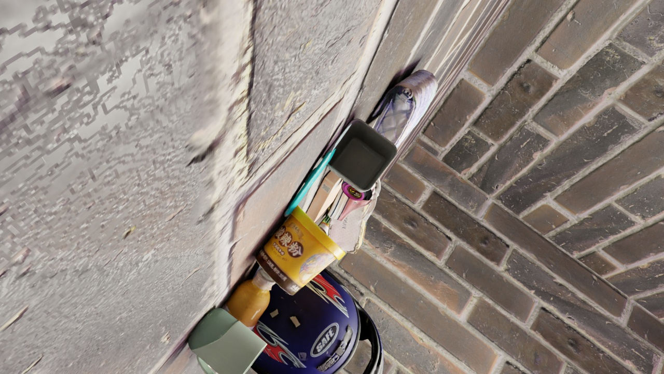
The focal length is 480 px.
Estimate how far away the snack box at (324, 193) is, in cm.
98.2
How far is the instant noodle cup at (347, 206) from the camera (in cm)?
134.2
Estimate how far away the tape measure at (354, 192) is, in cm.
93.6
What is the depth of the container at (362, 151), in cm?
79.9
